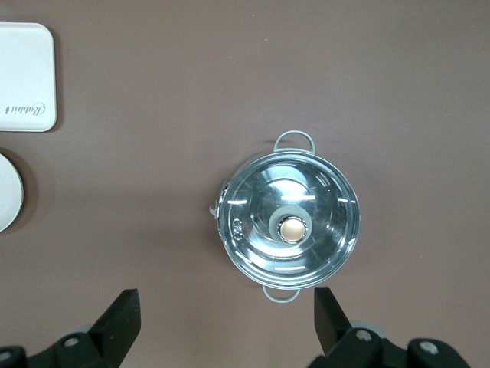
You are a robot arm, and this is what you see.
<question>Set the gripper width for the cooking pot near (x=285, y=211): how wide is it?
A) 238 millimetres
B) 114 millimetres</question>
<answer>A</answer>
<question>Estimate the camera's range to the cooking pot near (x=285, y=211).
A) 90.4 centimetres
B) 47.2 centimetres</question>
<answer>B</answer>
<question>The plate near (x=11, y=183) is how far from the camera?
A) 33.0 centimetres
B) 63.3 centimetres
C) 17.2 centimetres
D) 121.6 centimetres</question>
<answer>B</answer>
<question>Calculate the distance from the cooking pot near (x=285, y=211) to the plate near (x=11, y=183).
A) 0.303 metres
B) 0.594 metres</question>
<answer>B</answer>
